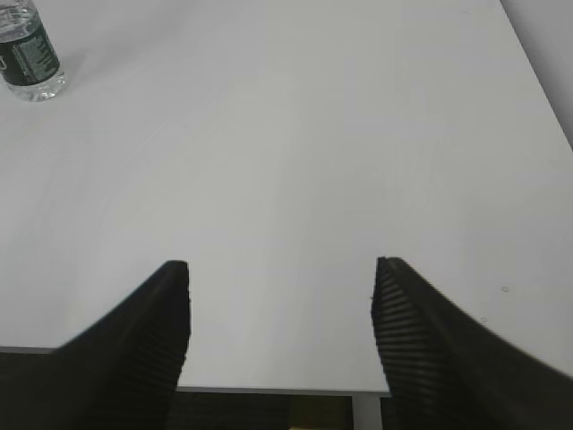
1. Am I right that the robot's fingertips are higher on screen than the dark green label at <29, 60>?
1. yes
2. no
2
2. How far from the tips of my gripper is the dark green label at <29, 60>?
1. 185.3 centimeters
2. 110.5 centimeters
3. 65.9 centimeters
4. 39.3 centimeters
4
